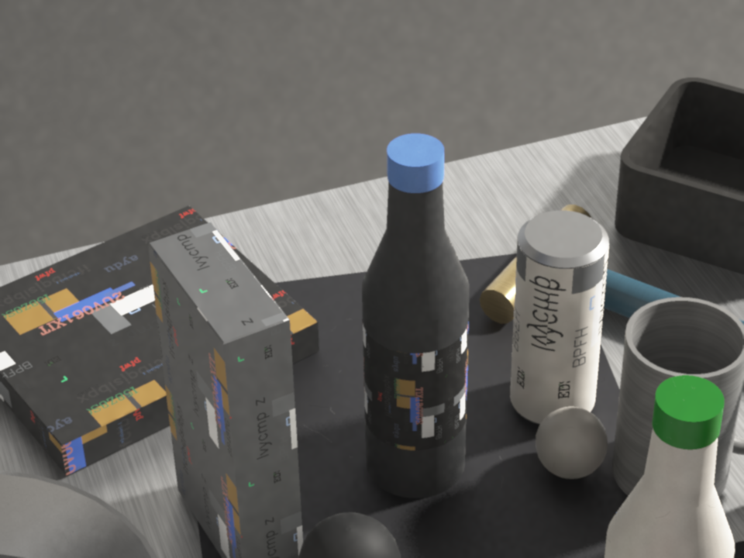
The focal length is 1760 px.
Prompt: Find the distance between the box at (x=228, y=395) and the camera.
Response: 891 mm, roughly.

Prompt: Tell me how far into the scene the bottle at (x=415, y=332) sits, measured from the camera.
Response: About 962 mm from the camera.

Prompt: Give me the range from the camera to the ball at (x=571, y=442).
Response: Its depth is about 1027 mm.

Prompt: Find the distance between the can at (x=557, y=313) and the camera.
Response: It's about 1026 mm away.

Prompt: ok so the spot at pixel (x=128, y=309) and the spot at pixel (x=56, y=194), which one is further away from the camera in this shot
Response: The spot at pixel (x=56, y=194) is further.

